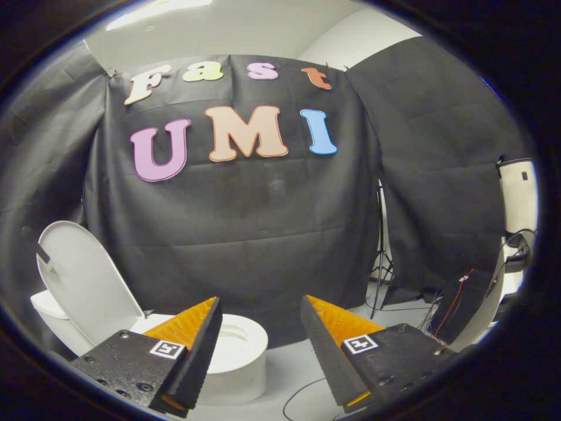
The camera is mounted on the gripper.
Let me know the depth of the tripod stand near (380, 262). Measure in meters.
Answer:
Approximately 0.903 m
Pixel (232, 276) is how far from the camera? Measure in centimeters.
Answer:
Approximately 63.9 cm
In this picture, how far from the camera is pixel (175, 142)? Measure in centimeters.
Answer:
Approximately 59.6 cm
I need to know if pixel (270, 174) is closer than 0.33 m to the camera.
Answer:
No
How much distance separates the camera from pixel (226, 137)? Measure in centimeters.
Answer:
Approximately 65.6 cm
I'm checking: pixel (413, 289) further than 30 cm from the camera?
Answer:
Yes
